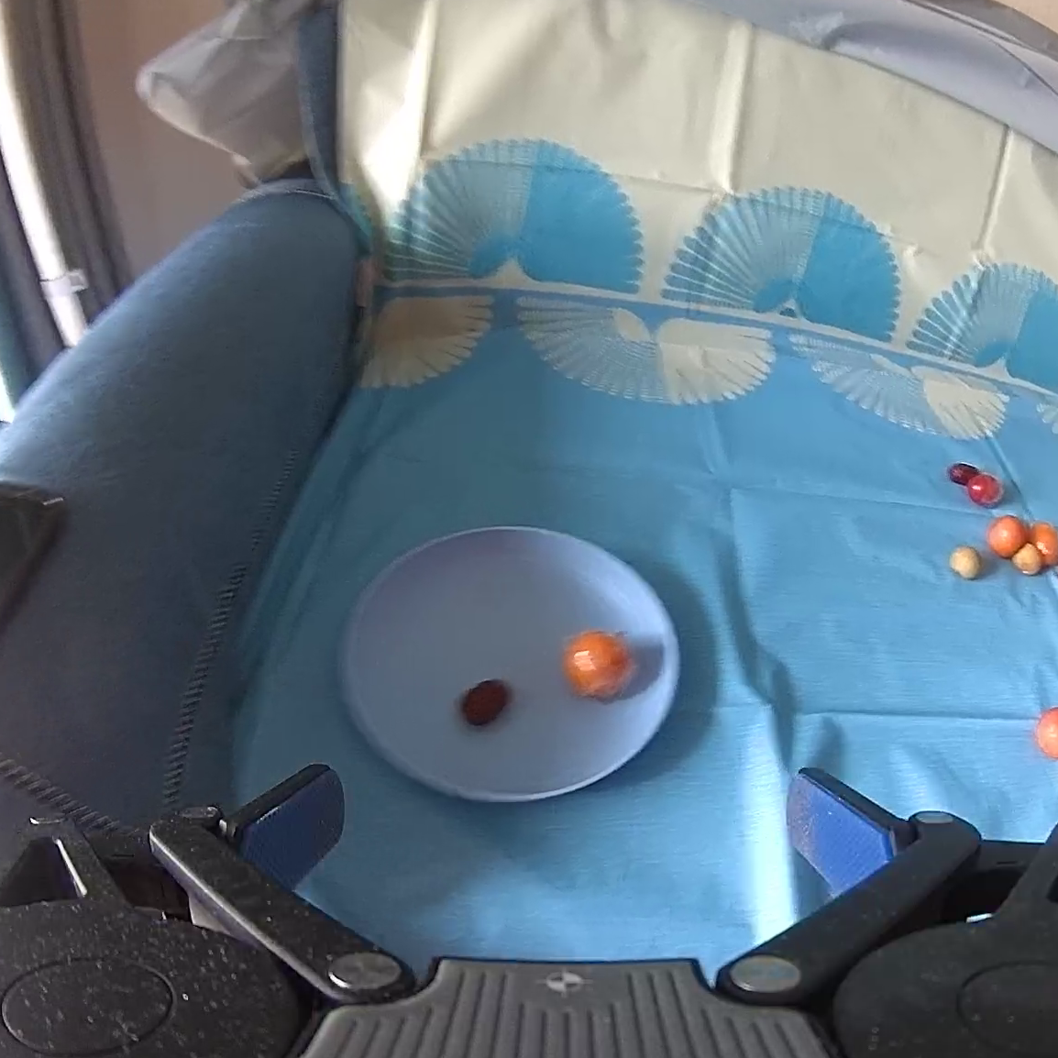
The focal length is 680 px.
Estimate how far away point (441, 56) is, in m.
0.49
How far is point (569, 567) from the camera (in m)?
0.45
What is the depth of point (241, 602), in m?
0.40
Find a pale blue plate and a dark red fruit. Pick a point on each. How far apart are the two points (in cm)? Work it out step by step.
Pale blue plate: pixel (475, 605), depth ≈ 43.5 cm
Dark red fruit: pixel (490, 697), depth ≈ 38.3 cm
Gap across the image ≈ 5.4 cm
Depth gap = 43.5 - 38.3 = 5.2 cm
Total distance = sqrt(gap across the image^2 + depth gap^2) = sqrt(5.4^2 + 5.2^2) = 7.5 cm
